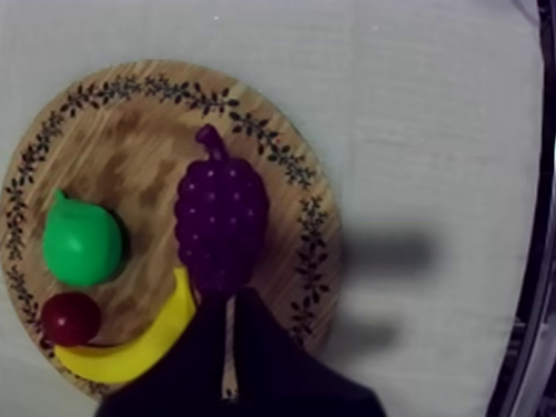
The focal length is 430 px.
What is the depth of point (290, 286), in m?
0.33
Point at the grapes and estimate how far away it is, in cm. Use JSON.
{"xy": [221, 222], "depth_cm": 29.5}
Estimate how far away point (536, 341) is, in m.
0.29
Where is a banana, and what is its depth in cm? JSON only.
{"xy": [139, 349], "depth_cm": 34.0}
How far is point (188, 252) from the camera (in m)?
0.31
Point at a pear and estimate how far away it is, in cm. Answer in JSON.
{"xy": [81, 238], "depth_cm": 31.9}
